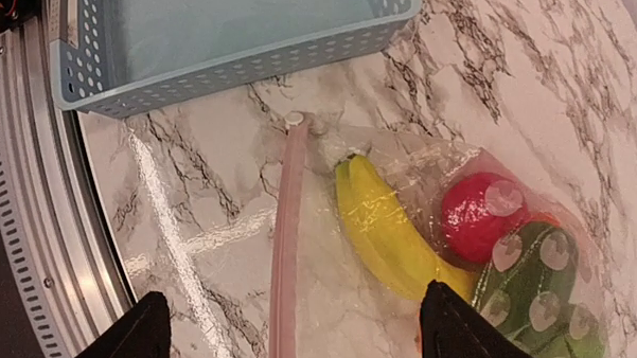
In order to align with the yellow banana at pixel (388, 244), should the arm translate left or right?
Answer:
Easy: right.
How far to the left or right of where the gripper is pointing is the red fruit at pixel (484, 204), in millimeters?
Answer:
Around 133 mm to the right.
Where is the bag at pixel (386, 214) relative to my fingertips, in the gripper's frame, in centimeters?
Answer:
Measured from the fingertips in the tool frame, the bag at pixel (386, 214) lies 6.8 cm to the right, 7.6 cm down and 13.4 cm forward.
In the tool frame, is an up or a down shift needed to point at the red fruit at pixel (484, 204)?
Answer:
In the gripper frame, pointing straight at the red fruit at pixel (484, 204) requires the gripper to move down.
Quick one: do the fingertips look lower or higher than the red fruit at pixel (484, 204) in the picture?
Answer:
In the picture, the fingertips appear lower than the red fruit at pixel (484, 204).
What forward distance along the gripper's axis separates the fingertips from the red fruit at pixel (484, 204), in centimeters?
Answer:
11.4 cm.
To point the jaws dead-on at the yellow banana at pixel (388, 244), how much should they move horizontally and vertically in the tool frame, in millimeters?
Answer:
The gripper should go 69 mm to the right and 92 mm down.
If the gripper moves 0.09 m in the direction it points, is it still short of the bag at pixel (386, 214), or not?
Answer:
yes
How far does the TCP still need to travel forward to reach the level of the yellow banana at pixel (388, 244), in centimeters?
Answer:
Close to 12.0 cm.
